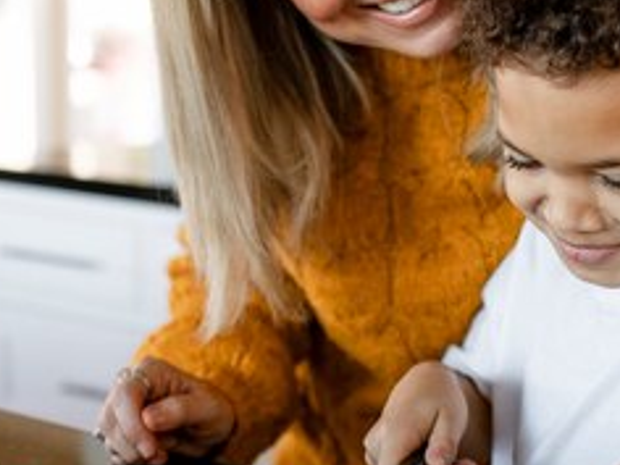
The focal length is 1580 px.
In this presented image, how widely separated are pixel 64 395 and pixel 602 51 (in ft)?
6.52

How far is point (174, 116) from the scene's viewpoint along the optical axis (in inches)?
58.4

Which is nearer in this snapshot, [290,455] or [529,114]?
[529,114]

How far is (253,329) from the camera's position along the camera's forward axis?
1.53 meters

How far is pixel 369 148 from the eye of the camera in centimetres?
152

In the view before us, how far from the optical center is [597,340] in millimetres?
1194

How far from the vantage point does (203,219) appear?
1494mm

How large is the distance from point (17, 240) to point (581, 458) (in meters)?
1.81

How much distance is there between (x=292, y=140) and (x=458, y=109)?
0.52 feet

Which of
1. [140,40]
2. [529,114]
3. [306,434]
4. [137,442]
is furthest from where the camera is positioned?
[140,40]

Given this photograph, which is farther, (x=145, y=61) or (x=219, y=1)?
(x=145, y=61)

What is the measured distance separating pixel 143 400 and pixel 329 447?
0.27 meters

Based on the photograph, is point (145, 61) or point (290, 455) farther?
point (145, 61)

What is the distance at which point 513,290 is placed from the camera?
52.5 inches

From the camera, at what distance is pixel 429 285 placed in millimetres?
1458

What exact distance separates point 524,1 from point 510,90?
57 millimetres

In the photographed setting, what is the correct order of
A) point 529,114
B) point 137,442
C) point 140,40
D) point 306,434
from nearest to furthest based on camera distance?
point 529,114 → point 137,442 → point 306,434 → point 140,40

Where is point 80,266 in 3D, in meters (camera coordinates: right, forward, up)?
(-0.40, 2.74, -0.06)

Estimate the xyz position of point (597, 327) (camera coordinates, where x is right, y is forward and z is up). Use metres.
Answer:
(0.22, 1.20, -0.07)

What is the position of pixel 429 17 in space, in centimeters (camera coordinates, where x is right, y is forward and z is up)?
(10, 132, 18)

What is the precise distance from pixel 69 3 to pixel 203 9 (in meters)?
4.27

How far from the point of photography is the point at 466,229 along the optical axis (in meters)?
1.45

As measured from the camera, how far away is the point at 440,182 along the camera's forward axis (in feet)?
4.82
